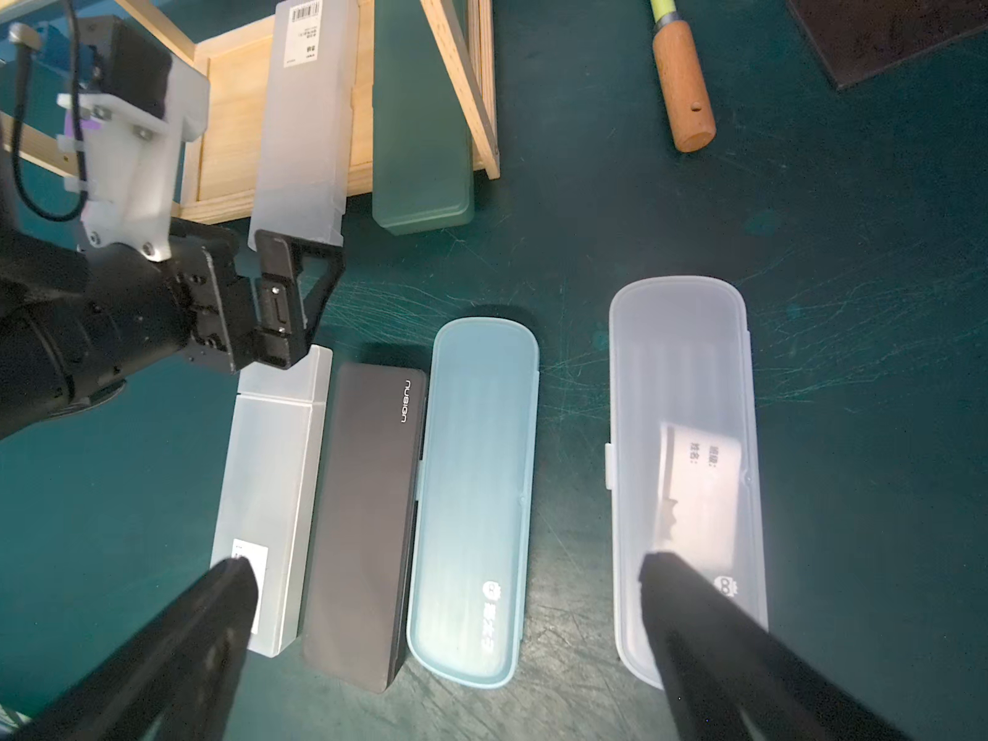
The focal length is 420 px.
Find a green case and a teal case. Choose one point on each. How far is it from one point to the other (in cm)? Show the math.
Green case: at (420, 129), depth ≈ 29.2 cm
Teal case: at (482, 402), depth ≈ 28.3 cm
Offset in the image plane ≈ 18.3 cm
Depth offset = 29.2 - 28.3 = 0.9 cm
Straight-line distance = √(offset in the image plane² + depth offset²) = √(18.3² + 0.9²) = 18.3 cm
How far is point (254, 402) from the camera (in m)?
0.34
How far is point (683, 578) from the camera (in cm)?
8.8
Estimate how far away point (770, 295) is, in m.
0.25
